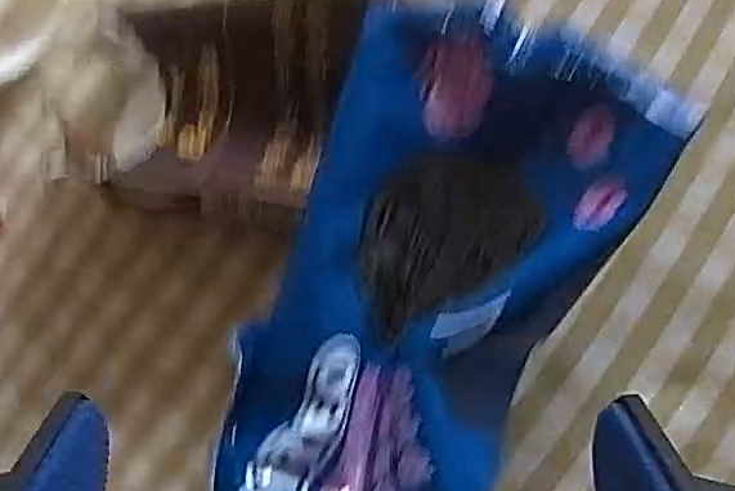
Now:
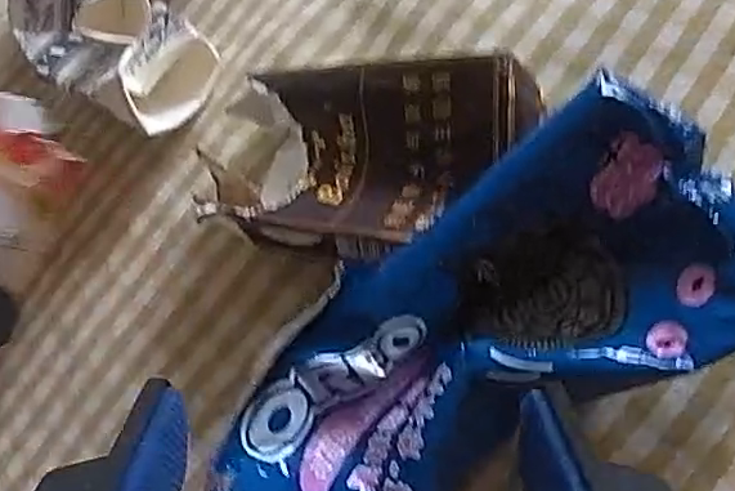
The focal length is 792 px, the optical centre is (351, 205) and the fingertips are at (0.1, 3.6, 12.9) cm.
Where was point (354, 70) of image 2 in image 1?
[216, 3]
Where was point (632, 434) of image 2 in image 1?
[549, 403]
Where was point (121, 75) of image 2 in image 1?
out of view
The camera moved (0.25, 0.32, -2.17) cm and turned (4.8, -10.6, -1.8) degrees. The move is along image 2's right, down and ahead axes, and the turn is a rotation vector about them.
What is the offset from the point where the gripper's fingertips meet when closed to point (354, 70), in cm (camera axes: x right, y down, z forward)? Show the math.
Match in image 1: (216, 3)
Lens distortion: too large to triangulate
Depth ~ 18.6 cm
Right of the camera = (x - centre x) * depth / focal length = (354 - 351) * 18.6 / 792 = 0.1 cm
Down from the camera = (y - centre y) * depth / focal length = (70 - 205) * 18.6 / 792 = -3.2 cm
From the fingertips = (right, down, depth) - fingertips = (0.1, -3.2, 18.6) - (0.1, 3.6, 12.9) = (0.0, -6.8, 5.7) cm
Between the fingers? no
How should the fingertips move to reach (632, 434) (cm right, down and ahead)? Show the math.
Match in image 1: (549, 403)
Lens distortion: too large to triangulate
Depth ~ 14.6 cm
Right of the camera ~ 5.6 cm
Down from the camera ~ 4.6 cm
From the fingertips = (right, down, depth) - fingertips = (5.6, 4.6, 14.6) - (0.1, 3.6, 12.9) = (5.5, 1.0, 1.7) cm
Between the fingers? no
